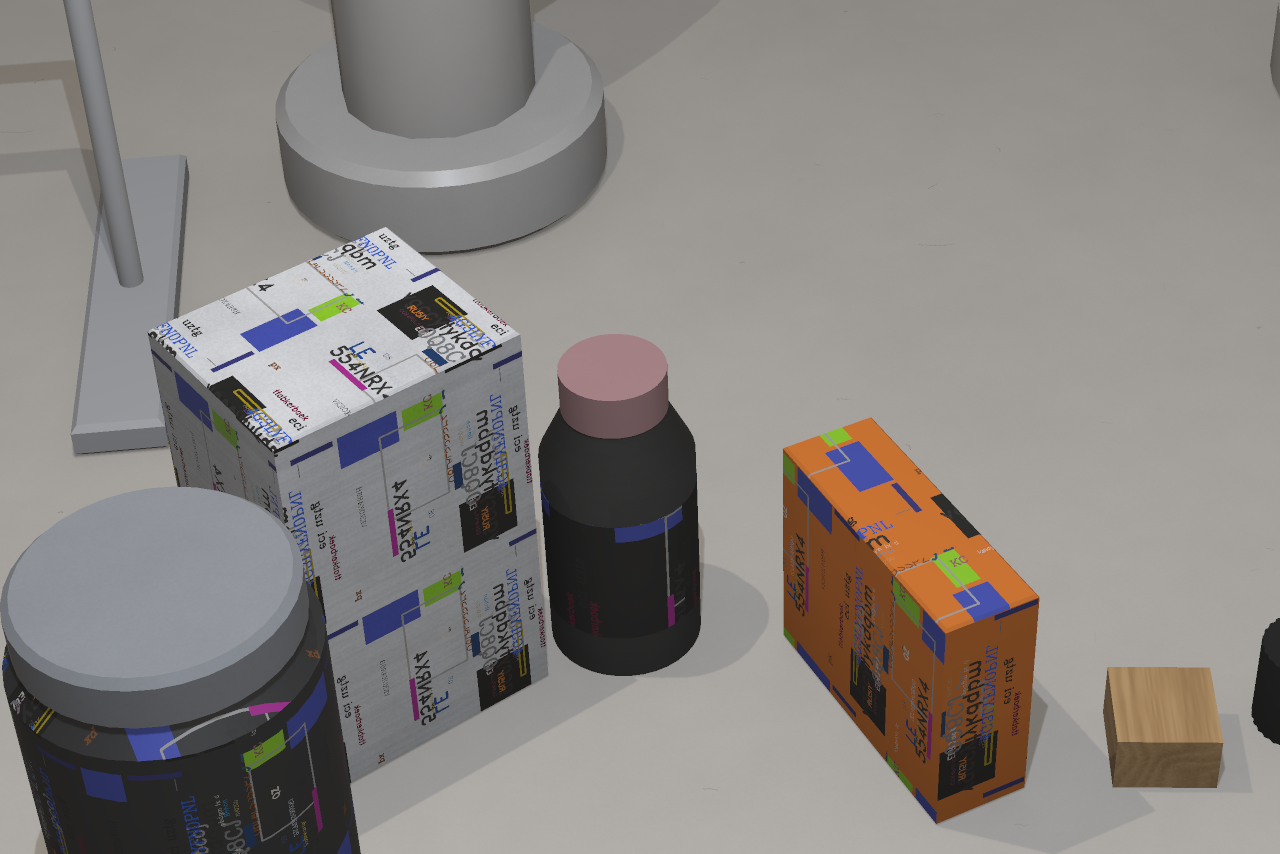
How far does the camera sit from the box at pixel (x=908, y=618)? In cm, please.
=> approximately 67.8 cm
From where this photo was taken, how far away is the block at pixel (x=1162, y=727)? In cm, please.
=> approximately 70.6 cm
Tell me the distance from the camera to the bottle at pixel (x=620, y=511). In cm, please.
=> approximately 71.5 cm
